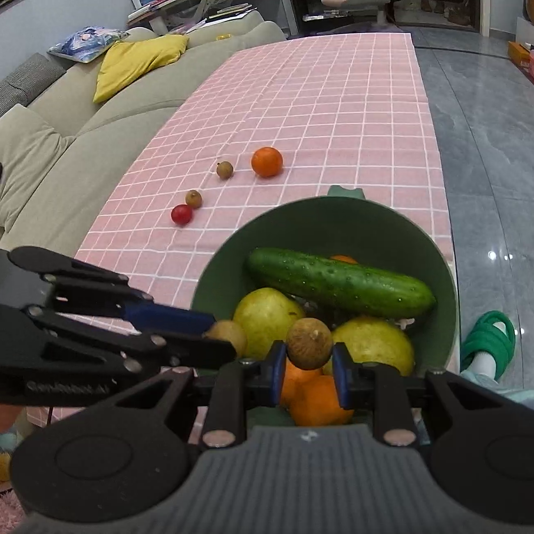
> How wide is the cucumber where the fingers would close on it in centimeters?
around 3.7 cm
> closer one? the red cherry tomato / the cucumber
the cucumber
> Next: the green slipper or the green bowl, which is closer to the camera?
the green bowl
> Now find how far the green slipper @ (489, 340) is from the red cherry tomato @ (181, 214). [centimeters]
around 60.5 cm
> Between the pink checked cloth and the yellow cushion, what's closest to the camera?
the pink checked cloth
